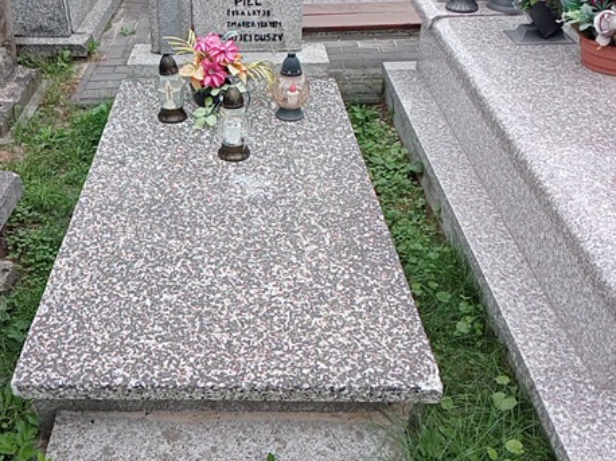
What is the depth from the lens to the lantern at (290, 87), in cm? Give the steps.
Opposite edges: (296, 54), (280, 120)
True size across the line of sight ≈ 24.4 cm
Size in the image = √((296 - 280)² + (120 - 54)²) = 68 px
Focal length ≈ 700 px
Depth = focal length · true size / size in the image = 700 · 24.4 / 68 = 251.2 cm
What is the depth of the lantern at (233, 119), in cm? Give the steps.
Opposite edges: (233, 85), (233, 162)
True size across the line of sight ≈ 24.6 cm
Size in the image = 162 - 85 = 77 px
Depth = focal length · true size / size in the image = 700 · 24.6 / 77 = 223.6 cm
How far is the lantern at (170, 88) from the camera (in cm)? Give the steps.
Opposite edges: (170, 54), (172, 124)
True size across the line of sight ≈ 25.2 cm
Size in the image = √((172 - 170)² + (124 - 54)²) = 70 px
Depth = focal length · true size / size in the image = 700 · 25.2 / 70 = 252.0 cm
